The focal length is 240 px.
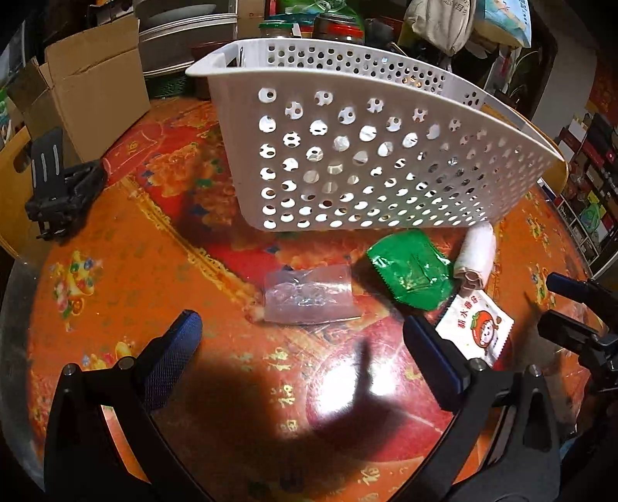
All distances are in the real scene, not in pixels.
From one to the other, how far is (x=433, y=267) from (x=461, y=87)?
26.7 centimetres

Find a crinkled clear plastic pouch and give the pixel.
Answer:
[309,295]

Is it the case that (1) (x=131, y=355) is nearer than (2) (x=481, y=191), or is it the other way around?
(1) (x=131, y=355)

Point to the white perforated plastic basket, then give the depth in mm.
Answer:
[367, 155], 108 mm

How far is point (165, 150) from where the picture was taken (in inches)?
9.51

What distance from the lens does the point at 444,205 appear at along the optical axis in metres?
0.153

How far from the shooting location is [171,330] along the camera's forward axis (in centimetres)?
9.0

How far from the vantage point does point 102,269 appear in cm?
14.5

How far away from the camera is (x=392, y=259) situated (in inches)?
5.84

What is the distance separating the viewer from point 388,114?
87 millimetres

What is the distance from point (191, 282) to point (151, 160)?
182 mm

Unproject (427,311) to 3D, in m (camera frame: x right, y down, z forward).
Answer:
(0.090, 0.048, 0.150)

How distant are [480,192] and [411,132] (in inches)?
3.59

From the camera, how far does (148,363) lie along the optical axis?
0.066 m

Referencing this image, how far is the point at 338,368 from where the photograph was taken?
0.128 m

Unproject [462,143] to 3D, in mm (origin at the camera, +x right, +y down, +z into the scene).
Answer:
(86, -55, 98)

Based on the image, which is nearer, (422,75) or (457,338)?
(457,338)

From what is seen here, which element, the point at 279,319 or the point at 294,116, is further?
the point at 279,319

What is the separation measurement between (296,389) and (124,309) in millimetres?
130
